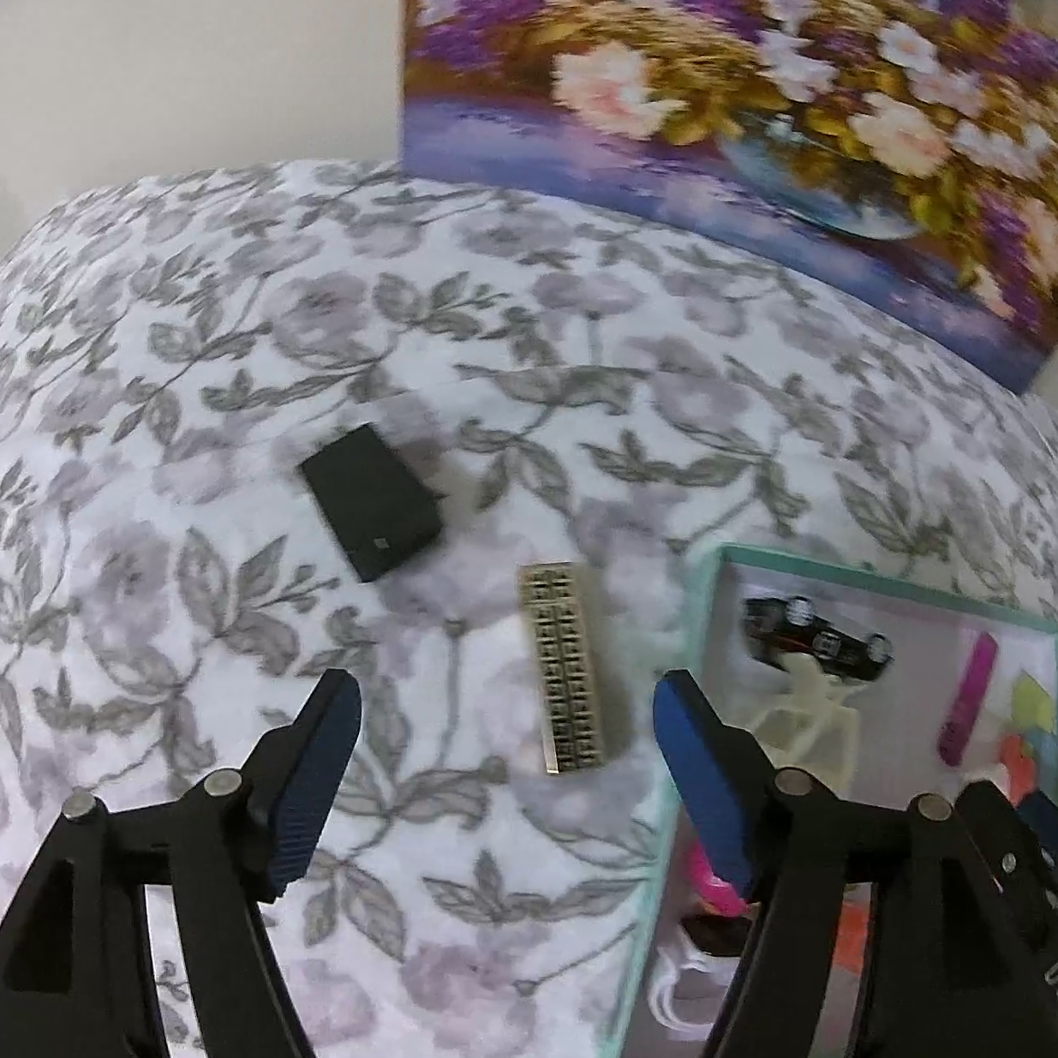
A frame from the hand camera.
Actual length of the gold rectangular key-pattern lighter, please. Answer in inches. 3.1 inches.
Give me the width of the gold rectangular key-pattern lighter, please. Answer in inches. 0.8 inches.
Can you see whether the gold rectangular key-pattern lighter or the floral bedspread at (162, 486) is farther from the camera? The floral bedspread.
